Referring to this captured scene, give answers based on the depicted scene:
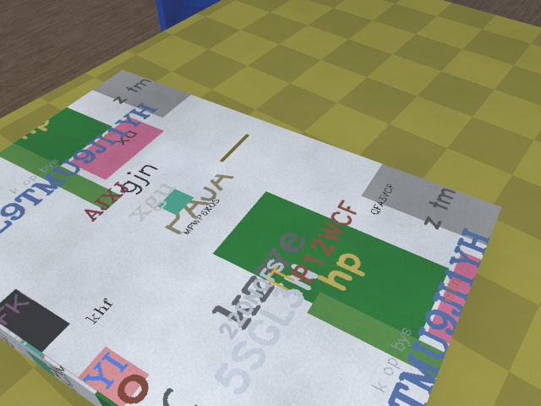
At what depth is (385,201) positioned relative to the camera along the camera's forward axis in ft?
0.671

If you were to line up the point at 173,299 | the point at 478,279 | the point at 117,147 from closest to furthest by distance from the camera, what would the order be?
the point at 173,299, the point at 478,279, the point at 117,147

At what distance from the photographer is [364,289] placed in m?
0.175

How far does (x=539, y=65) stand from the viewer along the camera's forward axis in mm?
308

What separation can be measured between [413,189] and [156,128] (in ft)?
0.405

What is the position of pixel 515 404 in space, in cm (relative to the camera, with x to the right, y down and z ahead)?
(8.1, 6.7, 16.4)

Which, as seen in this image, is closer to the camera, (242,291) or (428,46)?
(242,291)

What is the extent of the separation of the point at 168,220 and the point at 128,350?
0.185 ft

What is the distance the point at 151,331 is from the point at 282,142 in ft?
0.353

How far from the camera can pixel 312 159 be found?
0.223 meters

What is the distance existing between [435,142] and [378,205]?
0.248 feet

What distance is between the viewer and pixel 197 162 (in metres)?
0.222

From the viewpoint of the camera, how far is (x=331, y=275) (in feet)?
0.589

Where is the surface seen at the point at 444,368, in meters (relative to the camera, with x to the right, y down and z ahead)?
(0.061, 0.058, 0.172)

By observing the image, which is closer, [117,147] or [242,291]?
[242,291]

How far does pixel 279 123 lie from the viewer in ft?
0.884

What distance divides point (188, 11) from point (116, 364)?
60.67 inches

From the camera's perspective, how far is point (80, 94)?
0.290 meters

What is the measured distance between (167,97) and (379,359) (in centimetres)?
17.0

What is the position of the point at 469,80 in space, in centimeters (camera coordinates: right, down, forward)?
(11.9, -7.3, 29.6)

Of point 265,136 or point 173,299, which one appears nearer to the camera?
point 173,299

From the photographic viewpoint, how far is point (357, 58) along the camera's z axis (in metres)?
0.315

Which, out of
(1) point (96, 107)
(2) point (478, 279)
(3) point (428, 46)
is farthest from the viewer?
(3) point (428, 46)
